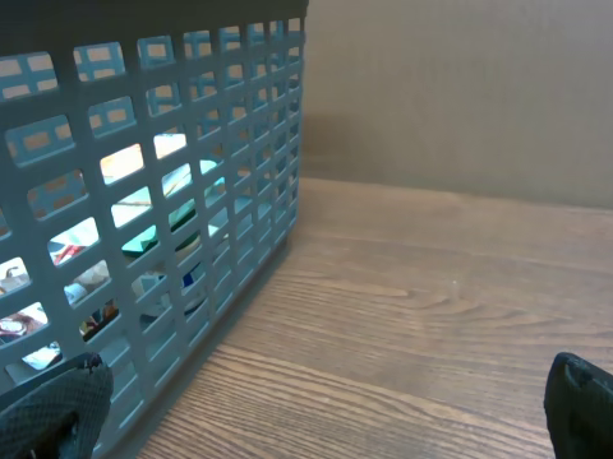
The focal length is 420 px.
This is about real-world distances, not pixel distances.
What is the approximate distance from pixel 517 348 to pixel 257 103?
29.0cm

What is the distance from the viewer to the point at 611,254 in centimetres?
43.4

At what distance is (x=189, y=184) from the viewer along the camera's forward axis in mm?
258

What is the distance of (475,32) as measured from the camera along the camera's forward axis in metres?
0.509

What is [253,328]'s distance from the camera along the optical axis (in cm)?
36.5

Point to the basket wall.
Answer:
(230, 115)

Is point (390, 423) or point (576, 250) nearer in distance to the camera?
point (390, 423)

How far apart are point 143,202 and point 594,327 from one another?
1.201ft

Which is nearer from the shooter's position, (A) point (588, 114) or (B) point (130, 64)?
(B) point (130, 64)

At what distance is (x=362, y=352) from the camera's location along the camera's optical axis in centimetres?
33.2

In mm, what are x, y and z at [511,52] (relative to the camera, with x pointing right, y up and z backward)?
(255, 220, -503)

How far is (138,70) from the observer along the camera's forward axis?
19.5cm

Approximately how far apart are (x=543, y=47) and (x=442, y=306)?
1.150 ft

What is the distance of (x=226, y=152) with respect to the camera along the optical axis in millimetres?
294

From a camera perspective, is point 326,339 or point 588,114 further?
point 588,114

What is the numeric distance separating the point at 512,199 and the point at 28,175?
22.37 inches

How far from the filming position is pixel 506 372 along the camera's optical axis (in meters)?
0.305

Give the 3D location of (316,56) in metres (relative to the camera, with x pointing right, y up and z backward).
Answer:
(0.014, 0.254, -0.607)
